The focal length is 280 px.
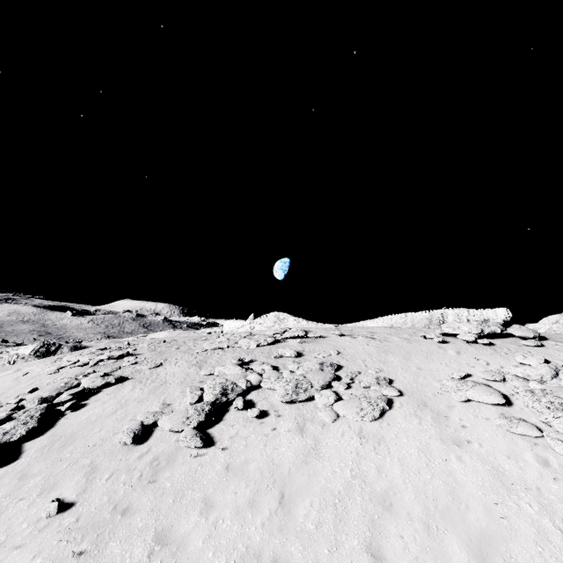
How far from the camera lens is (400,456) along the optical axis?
27.2 ft

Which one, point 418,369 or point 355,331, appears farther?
point 355,331

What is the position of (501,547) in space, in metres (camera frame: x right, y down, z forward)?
(4.60, 5.55, 5.87)

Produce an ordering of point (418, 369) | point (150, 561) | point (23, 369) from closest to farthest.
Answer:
point (150, 561) → point (418, 369) → point (23, 369)

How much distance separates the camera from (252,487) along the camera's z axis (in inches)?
304

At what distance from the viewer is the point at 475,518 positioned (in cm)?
647

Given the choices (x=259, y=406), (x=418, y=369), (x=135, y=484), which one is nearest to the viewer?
(x=135, y=484)

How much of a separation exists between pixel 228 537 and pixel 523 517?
6.75 meters

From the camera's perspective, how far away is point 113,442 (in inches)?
388

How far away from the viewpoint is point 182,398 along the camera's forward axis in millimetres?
12609

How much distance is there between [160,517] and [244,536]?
225 centimetres

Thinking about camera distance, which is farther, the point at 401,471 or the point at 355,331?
the point at 355,331

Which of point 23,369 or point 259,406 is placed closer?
point 259,406

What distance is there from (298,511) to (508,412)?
794 cm

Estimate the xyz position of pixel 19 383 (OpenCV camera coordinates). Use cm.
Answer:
(-1708, 663, 1838)

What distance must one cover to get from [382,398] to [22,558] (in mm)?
10738

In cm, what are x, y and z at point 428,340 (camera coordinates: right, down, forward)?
(864, 348, 1652)

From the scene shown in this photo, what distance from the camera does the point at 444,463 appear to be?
7.97 metres

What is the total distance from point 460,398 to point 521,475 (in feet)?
10.1

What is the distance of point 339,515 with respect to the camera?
22.3ft

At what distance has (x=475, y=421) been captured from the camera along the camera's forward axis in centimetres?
940

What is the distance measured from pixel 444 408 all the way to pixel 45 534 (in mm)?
12182

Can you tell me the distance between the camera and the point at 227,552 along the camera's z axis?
6.18 meters
